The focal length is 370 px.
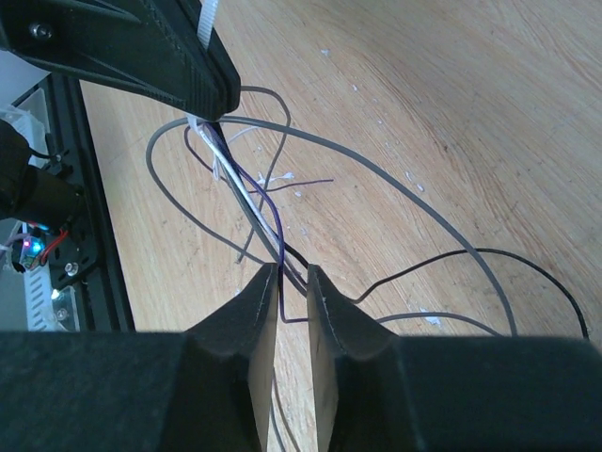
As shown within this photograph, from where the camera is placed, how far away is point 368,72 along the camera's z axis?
0.38 meters

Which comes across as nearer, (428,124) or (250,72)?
(428,124)

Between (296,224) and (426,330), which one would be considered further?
(296,224)

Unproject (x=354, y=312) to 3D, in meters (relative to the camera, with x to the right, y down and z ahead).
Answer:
(0.013, 0.021, 0.093)

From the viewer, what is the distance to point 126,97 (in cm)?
51.8

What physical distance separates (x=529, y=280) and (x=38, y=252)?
0.50 metres

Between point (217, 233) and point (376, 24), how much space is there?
28.0cm

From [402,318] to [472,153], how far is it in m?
0.15

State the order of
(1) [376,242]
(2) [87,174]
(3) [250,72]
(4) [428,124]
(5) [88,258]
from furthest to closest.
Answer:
(2) [87,174] > (3) [250,72] > (5) [88,258] > (4) [428,124] > (1) [376,242]

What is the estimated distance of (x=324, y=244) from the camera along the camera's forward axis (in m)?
0.32

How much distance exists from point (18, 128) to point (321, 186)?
1.750 ft

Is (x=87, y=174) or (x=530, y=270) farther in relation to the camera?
(x=87, y=174)

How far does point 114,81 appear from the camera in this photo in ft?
0.42

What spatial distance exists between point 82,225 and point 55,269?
2.25 inches

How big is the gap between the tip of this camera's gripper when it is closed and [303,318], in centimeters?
16.5

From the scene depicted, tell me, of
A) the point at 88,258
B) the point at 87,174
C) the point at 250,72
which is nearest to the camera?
the point at 88,258

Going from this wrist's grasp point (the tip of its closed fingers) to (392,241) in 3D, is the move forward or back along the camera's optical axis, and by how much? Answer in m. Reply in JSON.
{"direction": "forward", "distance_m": 0.154}

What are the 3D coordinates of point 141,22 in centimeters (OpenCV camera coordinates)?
(-5.0, -6.4, 11.4)

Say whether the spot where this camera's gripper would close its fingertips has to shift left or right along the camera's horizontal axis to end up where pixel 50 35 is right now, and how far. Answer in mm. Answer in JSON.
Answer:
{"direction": "left", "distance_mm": 84}

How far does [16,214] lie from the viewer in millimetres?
394

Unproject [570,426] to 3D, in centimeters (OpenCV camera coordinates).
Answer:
(2.1, 1.5, 2.8)

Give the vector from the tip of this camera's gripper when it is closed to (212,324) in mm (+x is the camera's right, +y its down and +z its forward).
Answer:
(-15, 4, -64)

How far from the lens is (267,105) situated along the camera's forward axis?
1.345 ft

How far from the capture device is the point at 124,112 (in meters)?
0.51

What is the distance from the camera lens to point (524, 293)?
0.835ft

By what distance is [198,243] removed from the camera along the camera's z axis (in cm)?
37.5

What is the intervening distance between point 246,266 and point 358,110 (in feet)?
0.61
